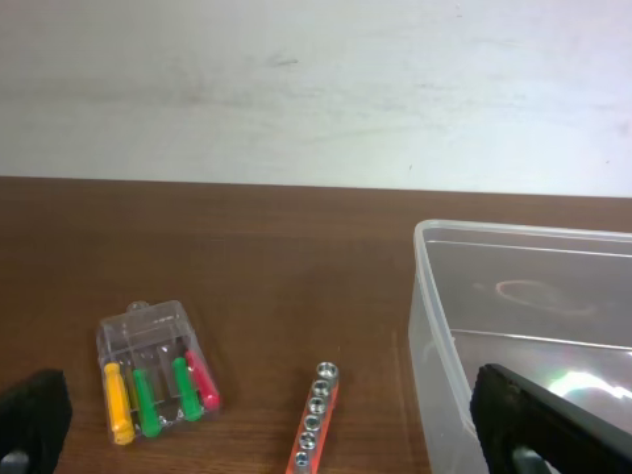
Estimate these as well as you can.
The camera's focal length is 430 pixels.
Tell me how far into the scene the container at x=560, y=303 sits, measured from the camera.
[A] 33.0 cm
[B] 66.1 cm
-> [A]
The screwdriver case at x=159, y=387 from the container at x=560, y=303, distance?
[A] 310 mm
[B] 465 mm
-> [A]
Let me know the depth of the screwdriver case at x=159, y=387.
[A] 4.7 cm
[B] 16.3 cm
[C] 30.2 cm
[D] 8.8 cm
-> [C]
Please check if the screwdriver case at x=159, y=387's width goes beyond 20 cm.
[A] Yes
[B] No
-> [B]
